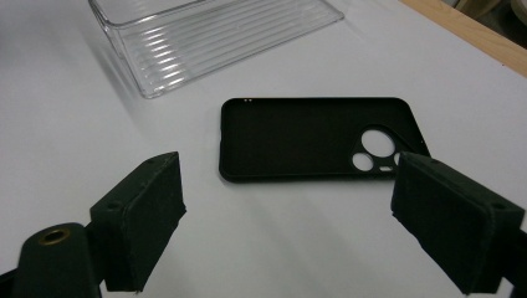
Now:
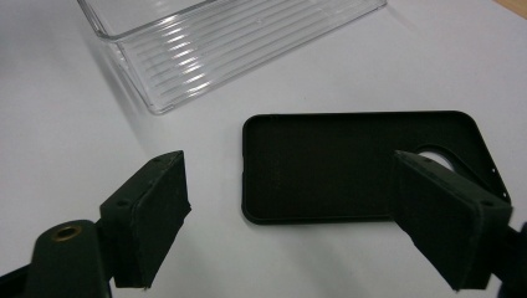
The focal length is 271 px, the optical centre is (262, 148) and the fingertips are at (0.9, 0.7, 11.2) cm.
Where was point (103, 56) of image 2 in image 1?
[101, 50]
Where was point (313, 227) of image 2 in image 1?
[279, 184]
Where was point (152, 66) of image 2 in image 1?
[144, 60]
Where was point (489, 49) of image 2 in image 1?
[423, 53]
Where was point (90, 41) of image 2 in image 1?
[89, 39]
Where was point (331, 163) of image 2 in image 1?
[294, 136]
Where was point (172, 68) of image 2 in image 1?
[161, 62]
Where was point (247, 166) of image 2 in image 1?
[224, 138]
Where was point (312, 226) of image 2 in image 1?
[278, 183]
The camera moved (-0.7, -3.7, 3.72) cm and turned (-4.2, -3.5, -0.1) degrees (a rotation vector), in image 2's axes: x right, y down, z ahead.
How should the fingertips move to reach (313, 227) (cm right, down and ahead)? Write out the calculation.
Match in image 1: (279, 184)
Lens distortion: small
Without the rotation = (279, 184) rotated by (4.2, 3.5, 0.1) degrees = (295, 164)
Shift in y = 164 - 227 = -63 px
Pixels from centre = 164 - 148 = 16 px
Depth = (focal length * move down - pixels from centre * move ahead) / shift = (271 * (-3.7) - 16 * 3.72) / (-63) = (-1002.7 - 59.52) / (-63) = -1062.22 / (-63) = 16.9 cm
Right of the camera = (x - centre x) * depth / focal length = (313 - 262) * 16.9 / 271 = 3.2 cm
Down from the camera = (y - centre y) * depth / focal length = (227 - 148) * 16.9 / 271 = 4.9 cm
From the fingertips = (right, down, depth) - fingertips = (3.2, 4.9, 16.9) - (0.9, 0.7, 11.2) = (2.3, 4.2, 5.7) cm
Would the fingertips close on that exact spot? no
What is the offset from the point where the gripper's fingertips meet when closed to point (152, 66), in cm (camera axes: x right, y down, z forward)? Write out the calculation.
Match in image 1: (144, 60)
Lens distortion: small
Without the rotation = (144, 60) rotated by (4.2, 3.5, 0.1) degrees = (161, 40)
Shift in y = 40 - 66 = -26 px
Pixels from centre = 40 - 148 = -108 px
Depth = (focal length * move down - pixels from centre * move ahead) / shift = (271 * (-3.7) - (-108) * 3.72) / (-26) = (-1002.7 - (-401.76)) / (-26) = -600.94 / (-26) = 23.1 cm
Right of the camera ≈ -9.5 cm
Down from the camera ≈ -7.0 cm
From the fingertips = (right, down, depth) - fingertips = (-9.5, -7.0, 23.1) - (0.9, 0.7, 11.2) = (-10.4, -7.7, 11.9) cm
Would the fingertips close on that exact spot? no
